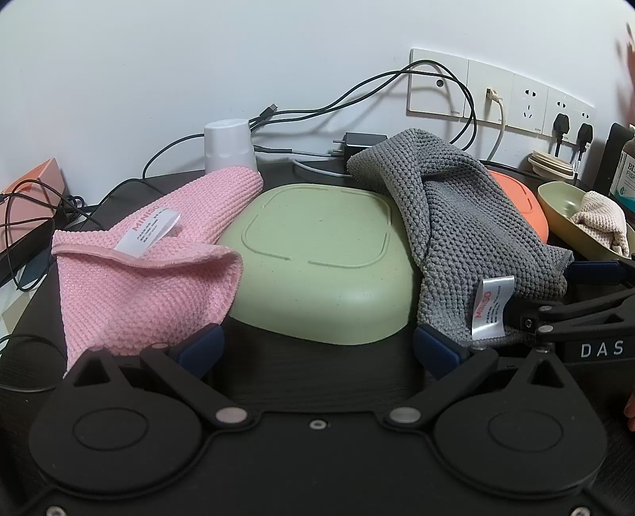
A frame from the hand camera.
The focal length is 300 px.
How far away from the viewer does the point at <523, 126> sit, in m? 0.355 m
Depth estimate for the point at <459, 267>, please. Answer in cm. 14.3 cm
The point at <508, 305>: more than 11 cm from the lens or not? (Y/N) Y
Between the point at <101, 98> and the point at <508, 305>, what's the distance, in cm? 51.1 cm
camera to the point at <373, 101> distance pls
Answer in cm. 34.4 cm
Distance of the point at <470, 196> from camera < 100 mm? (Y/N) N
